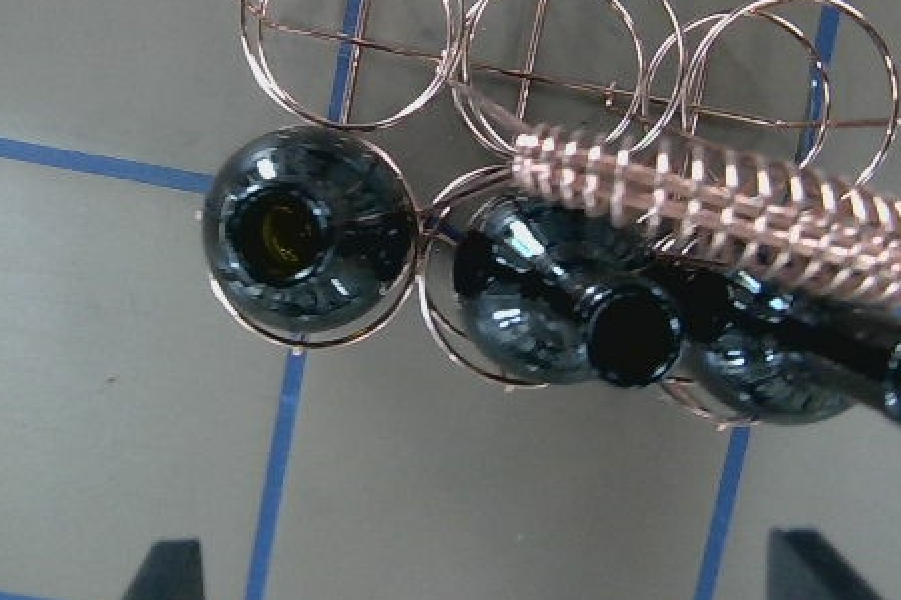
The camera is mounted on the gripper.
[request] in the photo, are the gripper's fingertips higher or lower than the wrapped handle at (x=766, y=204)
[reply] Lower.
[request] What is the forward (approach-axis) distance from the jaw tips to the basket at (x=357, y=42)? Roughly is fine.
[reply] 0.32 m.
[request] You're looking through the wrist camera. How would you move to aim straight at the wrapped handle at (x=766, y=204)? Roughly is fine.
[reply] 0.05 m right and 0.06 m up.
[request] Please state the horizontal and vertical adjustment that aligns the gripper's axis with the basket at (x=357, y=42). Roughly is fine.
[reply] 0.04 m left and 0.12 m up.
